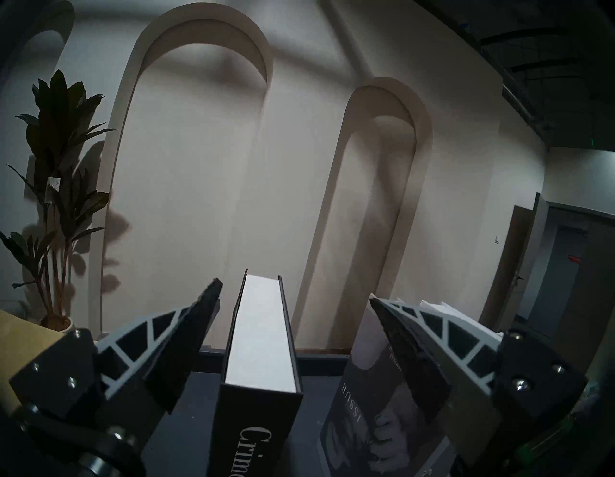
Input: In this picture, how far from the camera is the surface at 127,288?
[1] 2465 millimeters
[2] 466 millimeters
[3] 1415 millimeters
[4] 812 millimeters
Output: [3]
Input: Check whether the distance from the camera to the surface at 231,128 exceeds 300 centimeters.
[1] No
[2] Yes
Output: [1]
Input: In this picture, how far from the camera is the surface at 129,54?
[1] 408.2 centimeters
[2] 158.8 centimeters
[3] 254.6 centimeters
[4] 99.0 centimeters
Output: [4]
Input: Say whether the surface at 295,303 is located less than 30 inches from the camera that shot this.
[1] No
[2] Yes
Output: [1]
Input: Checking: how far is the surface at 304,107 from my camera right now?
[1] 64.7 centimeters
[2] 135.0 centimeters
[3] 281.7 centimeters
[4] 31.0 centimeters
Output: [2]
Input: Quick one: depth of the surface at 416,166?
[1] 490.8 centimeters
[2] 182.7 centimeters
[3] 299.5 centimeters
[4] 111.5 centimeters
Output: [2]
